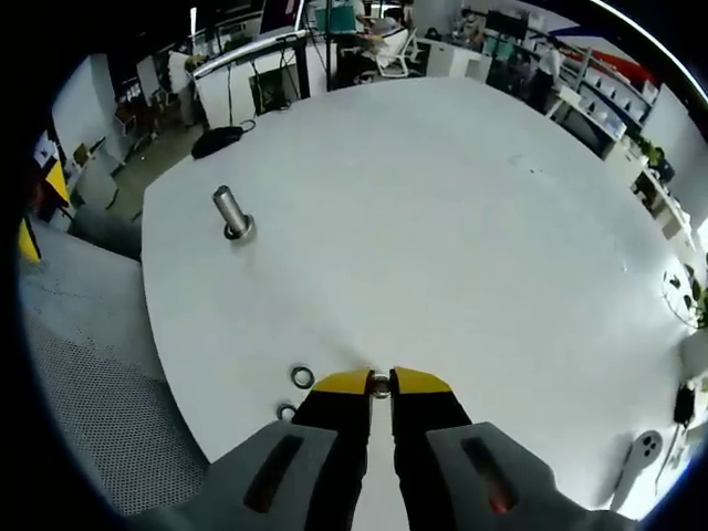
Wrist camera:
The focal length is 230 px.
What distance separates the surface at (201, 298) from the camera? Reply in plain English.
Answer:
The depth of the surface at (201, 298) is 19 cm.
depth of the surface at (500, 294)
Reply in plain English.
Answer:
In camera coordinates, the surface at (500, 294) has a depth of 20 cm.
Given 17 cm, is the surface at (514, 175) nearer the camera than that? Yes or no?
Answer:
No.
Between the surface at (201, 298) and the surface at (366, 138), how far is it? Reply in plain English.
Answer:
The distance of the surface at (366, 138) from the surface at (201, 298) is about 32 cm.
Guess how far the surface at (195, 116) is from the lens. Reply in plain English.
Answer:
From the viewpoint of this photo, the surface at (195, 116) is 225 cm away.
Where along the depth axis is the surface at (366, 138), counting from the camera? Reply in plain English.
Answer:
In camera coordinates, the surface at (366, 138) has a depth of 33 cm.
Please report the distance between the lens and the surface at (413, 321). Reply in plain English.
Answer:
The depth at the surface at (413, 321) is 19 cm.
